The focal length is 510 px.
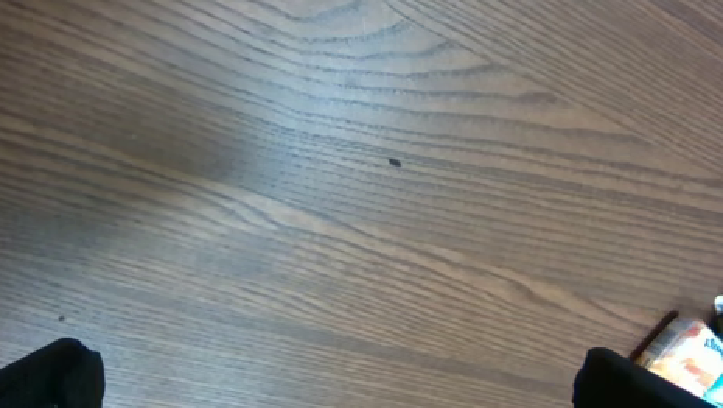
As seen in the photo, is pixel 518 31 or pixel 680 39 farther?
pixel 680 39

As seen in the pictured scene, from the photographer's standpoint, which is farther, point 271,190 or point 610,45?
point 610,45

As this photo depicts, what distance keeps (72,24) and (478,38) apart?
0.220 metres

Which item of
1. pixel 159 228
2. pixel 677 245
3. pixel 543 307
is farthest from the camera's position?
pixel 677 245

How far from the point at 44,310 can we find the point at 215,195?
0.354 ft

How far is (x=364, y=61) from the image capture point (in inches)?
11.11

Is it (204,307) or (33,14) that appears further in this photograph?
(204,307)

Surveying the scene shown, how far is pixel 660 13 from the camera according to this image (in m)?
0.343

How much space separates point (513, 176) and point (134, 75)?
23.6cm

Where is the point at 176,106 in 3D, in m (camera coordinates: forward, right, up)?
(0.254, -0.096, 0.050)

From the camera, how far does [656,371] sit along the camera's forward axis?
40.3 cm

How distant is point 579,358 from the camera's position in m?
0.399

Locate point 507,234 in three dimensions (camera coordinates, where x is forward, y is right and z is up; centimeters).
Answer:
(34.5, 9.8, -2.0)

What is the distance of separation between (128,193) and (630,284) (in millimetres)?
362

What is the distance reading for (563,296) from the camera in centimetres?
37.7

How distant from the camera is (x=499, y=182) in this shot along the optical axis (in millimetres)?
333

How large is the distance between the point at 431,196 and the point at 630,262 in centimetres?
18.1

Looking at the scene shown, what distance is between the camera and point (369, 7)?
0.904ft

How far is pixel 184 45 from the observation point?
24.8 cm

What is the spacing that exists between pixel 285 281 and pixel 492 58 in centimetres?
18.3

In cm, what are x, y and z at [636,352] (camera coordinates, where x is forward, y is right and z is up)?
(41.8, 22.0, -11.9)

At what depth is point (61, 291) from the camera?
0.847 feet

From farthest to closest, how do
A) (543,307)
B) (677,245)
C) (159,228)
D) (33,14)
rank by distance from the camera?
(677,245), (543,307), (159,228), (33,14)
